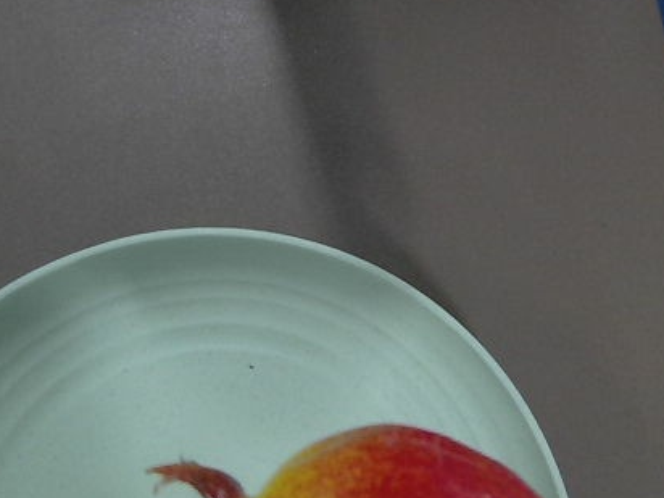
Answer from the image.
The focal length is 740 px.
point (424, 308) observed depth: 0.242 m
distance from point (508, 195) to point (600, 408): 0.084 m
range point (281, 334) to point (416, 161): 0.079 m
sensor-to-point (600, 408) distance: 0.275 m
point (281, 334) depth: 0.255 m
